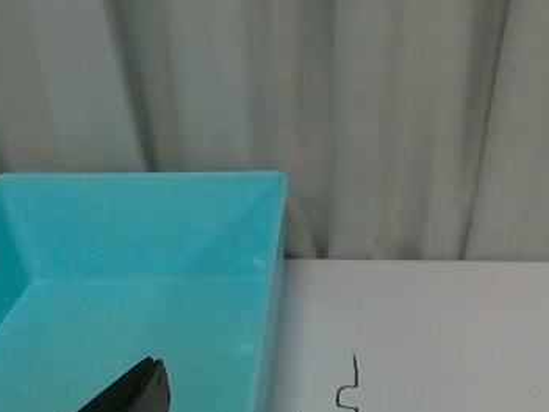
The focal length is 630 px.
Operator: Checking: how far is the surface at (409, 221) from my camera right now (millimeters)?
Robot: The camera is 565 millimeters from the surface at (409, 221).
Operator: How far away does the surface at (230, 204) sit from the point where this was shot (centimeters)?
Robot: The surface at (230, 204) sits about 52.8 centimeters away.
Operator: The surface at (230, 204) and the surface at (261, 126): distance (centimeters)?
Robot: 7.0 centimeters or so.
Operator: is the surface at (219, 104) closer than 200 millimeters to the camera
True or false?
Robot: false
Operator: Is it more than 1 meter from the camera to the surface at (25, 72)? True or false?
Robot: false
